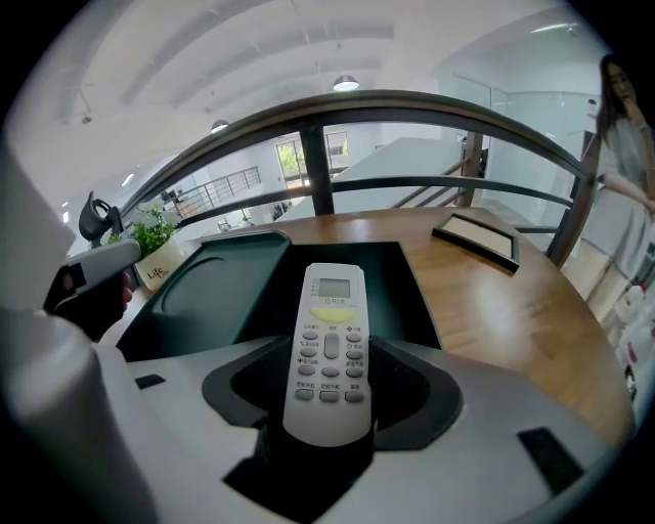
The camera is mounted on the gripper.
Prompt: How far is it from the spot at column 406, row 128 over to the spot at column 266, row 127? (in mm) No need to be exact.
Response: 4221 mm

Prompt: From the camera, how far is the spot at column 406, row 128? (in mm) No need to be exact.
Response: 2756 mm

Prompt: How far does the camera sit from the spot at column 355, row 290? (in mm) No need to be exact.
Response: 114 mm

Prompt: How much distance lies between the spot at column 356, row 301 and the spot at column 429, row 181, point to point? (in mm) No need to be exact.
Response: 467 mm

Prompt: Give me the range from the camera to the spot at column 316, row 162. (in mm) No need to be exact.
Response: 365 mm

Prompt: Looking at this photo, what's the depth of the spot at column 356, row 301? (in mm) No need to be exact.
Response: 110 mm

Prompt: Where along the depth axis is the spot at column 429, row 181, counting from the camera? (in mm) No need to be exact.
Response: 381 mm

